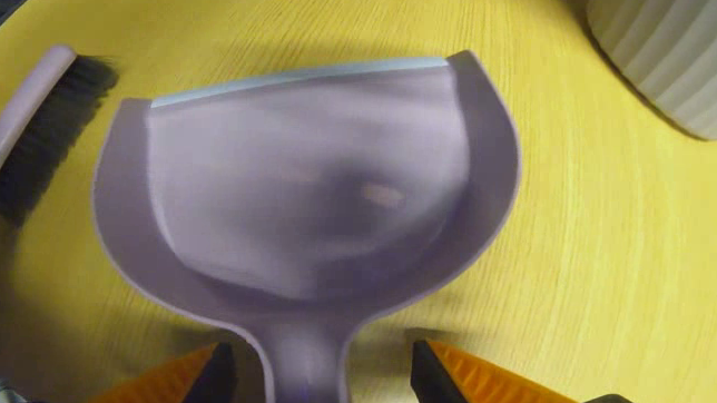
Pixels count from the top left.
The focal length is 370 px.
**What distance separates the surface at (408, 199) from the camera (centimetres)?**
It's roughly 16.8 centimetres from the lens.

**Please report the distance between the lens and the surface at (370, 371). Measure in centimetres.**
About 14.4 centimetres from the camera.

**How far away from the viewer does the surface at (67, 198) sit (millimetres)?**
Its depth is about 172 millimetres.

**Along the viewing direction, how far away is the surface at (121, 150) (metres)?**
The camera is 0.156 metres from the surface at (121, 150).

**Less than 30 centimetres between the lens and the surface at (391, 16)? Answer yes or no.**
Yes.

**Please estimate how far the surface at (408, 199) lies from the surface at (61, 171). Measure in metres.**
Around 0.223 metres.

